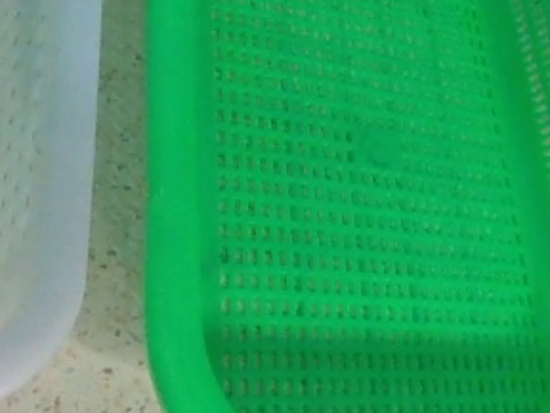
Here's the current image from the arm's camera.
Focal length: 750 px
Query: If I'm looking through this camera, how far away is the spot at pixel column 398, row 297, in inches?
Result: roughly 13.9 in
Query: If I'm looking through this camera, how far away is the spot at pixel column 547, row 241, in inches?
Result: roughly 15.4 in
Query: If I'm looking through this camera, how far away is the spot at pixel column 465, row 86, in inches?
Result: roughly 16.9 in
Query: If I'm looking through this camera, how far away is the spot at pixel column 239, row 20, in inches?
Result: roughly 15.3 in
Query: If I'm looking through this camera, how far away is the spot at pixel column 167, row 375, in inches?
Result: roughly 8.1 in
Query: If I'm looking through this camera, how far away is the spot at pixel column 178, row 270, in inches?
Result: roughly 8.7 in
